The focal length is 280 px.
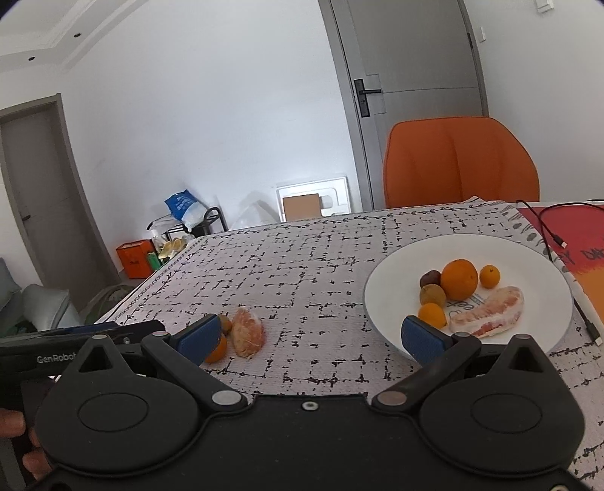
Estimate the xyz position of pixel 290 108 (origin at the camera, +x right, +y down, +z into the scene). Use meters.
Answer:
(-0.123, -0.865, 1.571)

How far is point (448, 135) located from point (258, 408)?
839 millimetres

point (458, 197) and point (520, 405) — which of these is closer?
point (520, 405)

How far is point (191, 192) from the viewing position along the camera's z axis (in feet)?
6.474

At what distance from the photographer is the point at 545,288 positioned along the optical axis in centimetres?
20.2

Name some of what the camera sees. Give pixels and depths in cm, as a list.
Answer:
- white plate (536,261): 22.8 cm

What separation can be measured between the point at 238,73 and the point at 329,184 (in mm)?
953

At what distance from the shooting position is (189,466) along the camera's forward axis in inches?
1.37

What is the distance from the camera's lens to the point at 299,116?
62.52 inches

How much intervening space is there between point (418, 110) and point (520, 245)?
146.2 centimetres

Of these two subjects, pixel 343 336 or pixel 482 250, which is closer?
pixel 343 336

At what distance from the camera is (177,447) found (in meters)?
0.038

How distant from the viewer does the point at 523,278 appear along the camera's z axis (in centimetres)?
23.5

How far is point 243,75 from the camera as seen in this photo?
59.68 inches

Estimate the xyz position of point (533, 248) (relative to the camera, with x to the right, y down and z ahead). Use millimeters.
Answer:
(302, -2, 294)

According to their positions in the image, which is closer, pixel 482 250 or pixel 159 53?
pixel 482 250

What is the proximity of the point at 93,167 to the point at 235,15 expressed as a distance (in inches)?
75.00

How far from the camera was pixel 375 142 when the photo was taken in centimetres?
155.8
